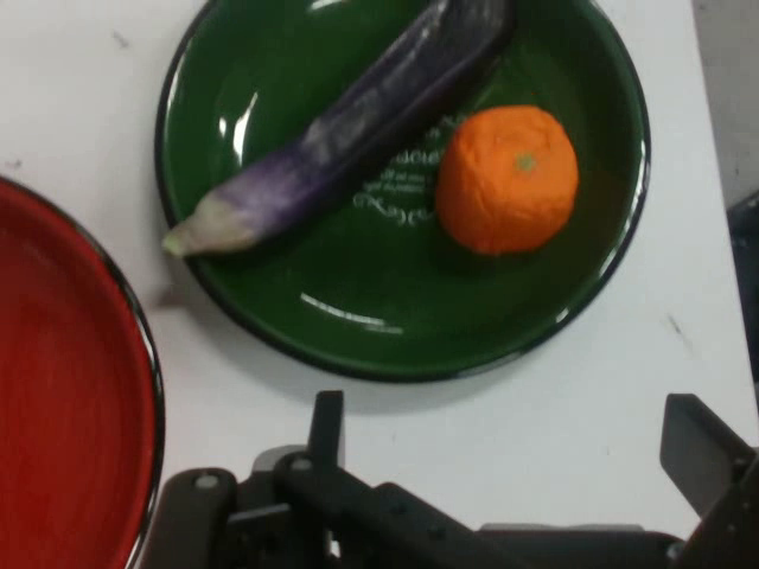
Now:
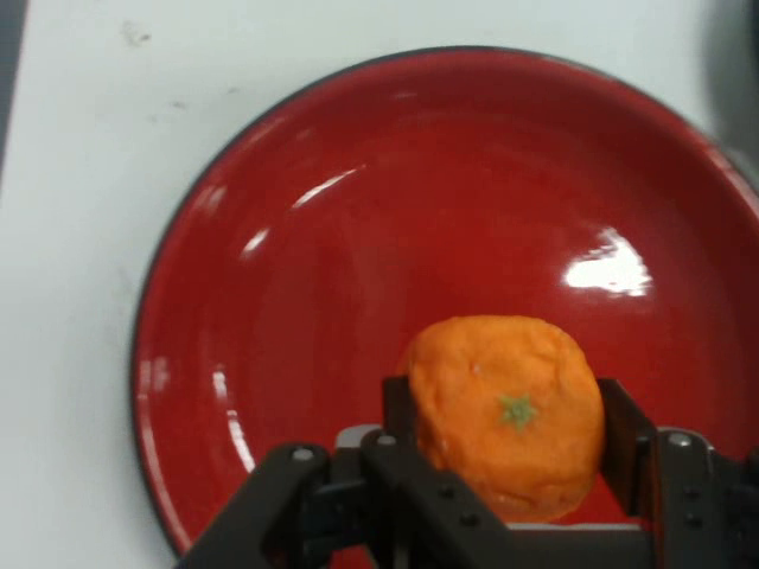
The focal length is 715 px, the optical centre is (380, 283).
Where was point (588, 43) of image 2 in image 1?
[49, 149]
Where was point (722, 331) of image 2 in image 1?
[124, 415]
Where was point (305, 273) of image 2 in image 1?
out of view
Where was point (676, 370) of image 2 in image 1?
[91, 449]
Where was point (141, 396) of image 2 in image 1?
out of view
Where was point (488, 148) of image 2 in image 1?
out of view
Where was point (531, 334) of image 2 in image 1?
moved
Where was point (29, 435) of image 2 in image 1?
out of view
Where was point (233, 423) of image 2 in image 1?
out of view
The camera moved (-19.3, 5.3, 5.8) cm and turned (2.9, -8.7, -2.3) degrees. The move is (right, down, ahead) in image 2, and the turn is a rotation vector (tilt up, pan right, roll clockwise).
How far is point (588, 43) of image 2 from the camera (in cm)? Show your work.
Match in image 1: (49, 149)
Lens distortion: small
Without the rotation = (49, 149) rotated by (-2.9, 8.7, 2.3) degrees = (180, 182)
Disparity in x = 180 - 588 = -408 px
Pixels from centre = 180 - 380 = -200 px
Depth = (focal length * move right - pixels from centre * move ahead) / disparity = (715 * (-19.3) - (-200) * 5.8) / (-408) = (-13799.5 - (-1160)) / (-408) = -12639.5 / (-408) = 31.0 cm
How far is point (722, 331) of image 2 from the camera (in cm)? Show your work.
Match in image 1: (124, 415)
Lens distortion: small
Without the rotation = (124, 415) rotated by (-2.9, 8.7, 2.3) degrees = (234, 439)
Disparity in x = 234 - 722 = -488 px
Pixels from centre = 234 - 380 = -146 px
Depth = (focal length * move right - pixels from centre * move ahead) / disparity = (715 * (-19.3) - (-146) * 5.8) / (-488) = (-13799.5 - (-846.8)) / (-488) = -12952.7 / (-488) = 26.5 cm
